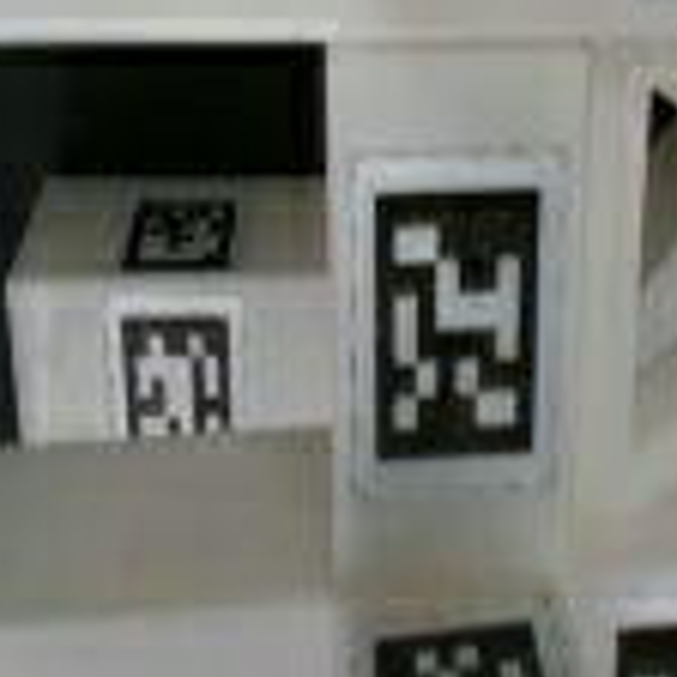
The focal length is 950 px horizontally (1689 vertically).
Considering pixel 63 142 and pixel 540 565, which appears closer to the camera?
pixel 540 565

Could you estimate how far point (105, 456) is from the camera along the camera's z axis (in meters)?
0.153

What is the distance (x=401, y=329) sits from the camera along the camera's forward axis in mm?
120

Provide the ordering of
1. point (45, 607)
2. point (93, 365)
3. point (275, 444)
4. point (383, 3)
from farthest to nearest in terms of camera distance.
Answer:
point (93, 365)
point (275, 444)
point (45, 607)
point (383, 3)

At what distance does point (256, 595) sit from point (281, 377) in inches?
3.04

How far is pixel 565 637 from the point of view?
12.0cm

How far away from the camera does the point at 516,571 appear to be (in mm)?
126

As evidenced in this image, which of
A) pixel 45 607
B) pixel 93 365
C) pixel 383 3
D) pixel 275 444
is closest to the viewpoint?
pixel 383 3

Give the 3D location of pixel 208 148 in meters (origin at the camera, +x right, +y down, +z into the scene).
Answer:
(-0.029, -0.024, 0.222)

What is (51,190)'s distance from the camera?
0.714 feet

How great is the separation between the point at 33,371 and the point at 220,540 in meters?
0.080

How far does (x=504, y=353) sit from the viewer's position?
0.121 m

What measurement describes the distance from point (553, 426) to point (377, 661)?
29mm

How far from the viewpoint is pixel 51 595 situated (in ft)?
0.436

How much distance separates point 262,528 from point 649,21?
0.066 m

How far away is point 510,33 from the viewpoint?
112 millimetres

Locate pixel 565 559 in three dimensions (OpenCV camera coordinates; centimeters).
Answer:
(3.0, 1.7, 12.6)

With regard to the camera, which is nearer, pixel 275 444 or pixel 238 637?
pixel 238 637

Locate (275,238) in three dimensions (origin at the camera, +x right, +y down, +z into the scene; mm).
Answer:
(-14, -12, 209)

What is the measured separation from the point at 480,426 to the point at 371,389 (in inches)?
0.57

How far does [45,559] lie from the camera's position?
138 millimetres

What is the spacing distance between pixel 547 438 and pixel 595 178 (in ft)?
0.066

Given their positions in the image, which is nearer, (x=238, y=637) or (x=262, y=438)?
(x=238, y=637)
